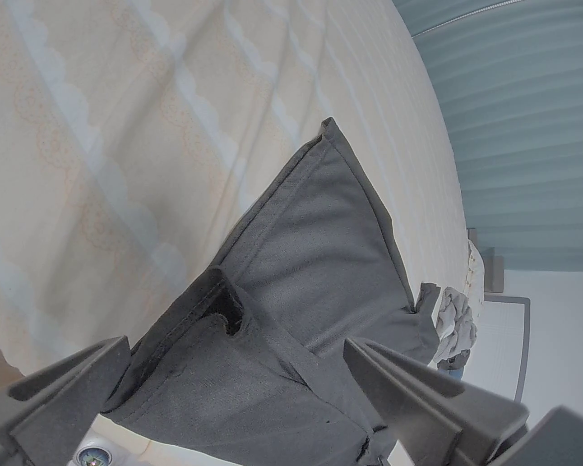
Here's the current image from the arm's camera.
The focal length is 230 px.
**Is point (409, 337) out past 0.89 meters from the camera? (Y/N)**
N

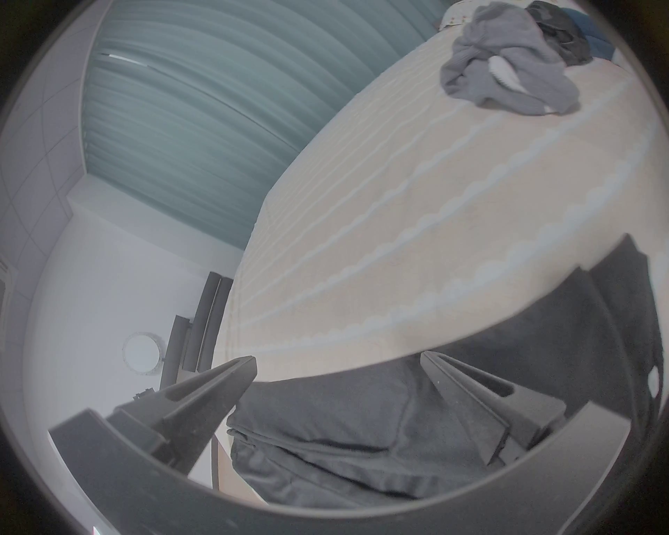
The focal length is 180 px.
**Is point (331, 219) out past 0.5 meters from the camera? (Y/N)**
N

